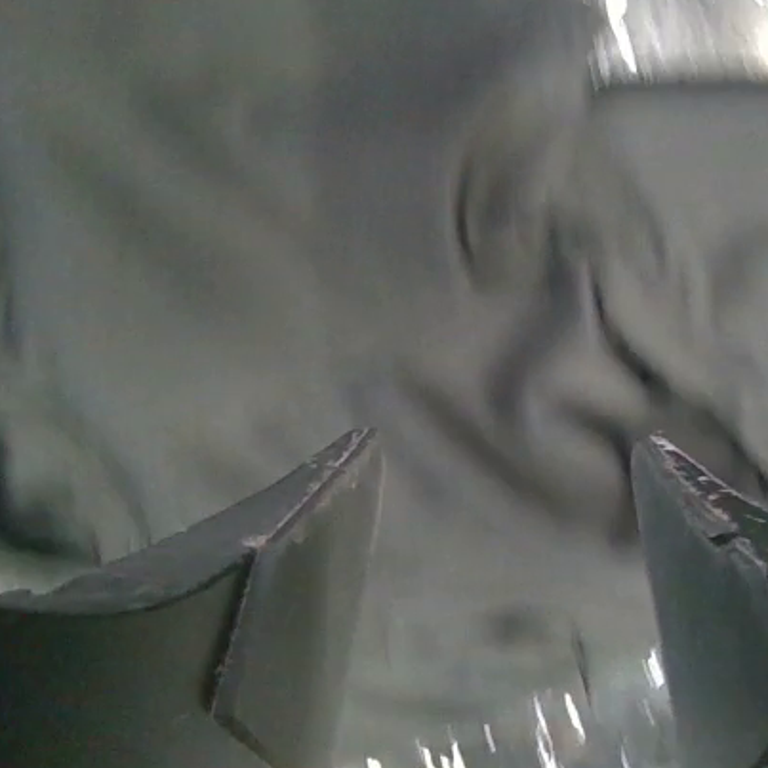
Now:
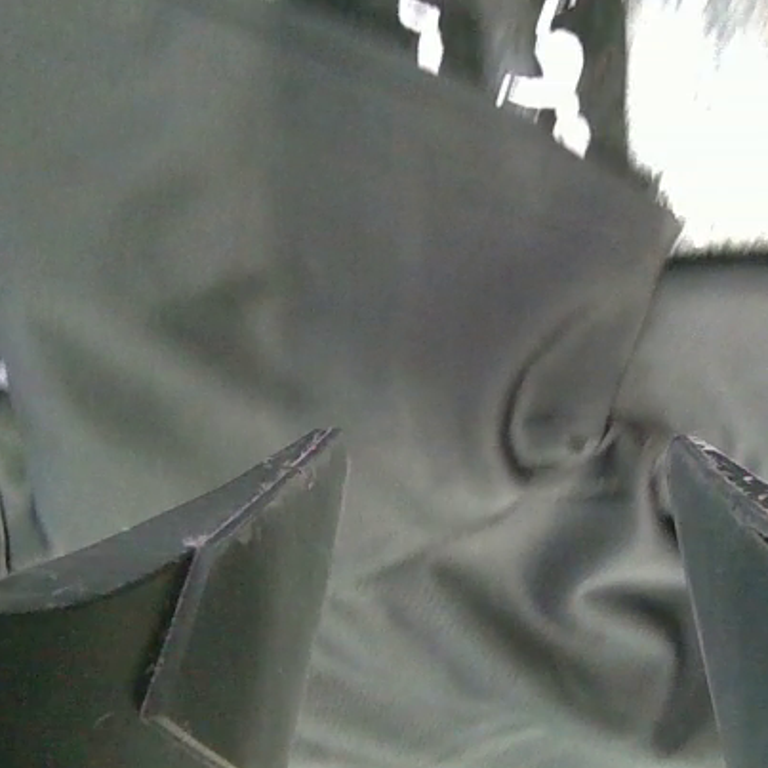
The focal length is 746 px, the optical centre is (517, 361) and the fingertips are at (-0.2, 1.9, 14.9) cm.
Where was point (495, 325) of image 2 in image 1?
[449, 143]
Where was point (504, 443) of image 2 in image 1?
[459, 248]
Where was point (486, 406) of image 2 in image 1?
[444, 219]
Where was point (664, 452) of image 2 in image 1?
[603, 266]
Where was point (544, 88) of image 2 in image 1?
out of view
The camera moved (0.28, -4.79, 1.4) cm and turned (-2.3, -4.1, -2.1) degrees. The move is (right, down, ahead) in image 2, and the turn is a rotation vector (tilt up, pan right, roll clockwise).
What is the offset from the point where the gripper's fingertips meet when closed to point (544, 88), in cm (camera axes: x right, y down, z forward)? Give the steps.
Same point in image 1: out of view, so can't triangulate
Depth by eye ≈ 14.4 cm
Right of the camera = (x − centre x) × depth ÷ focal length = (544 − 517) × 14.4 ÷ 746 = 0.5 cm
Down from the camera = (y − centre y) × depth ÷ focal length = (88 − 361) × 14.4 ÷ 746 = -5.3 cm
Offset = (right, down, depth) − fingertips = (0.5, -5.3, 14.4) − (-0.2, 1.9, 14.9) = (0.7, -7.2, -0.5) cm
Is that point where the fingertips would close? no
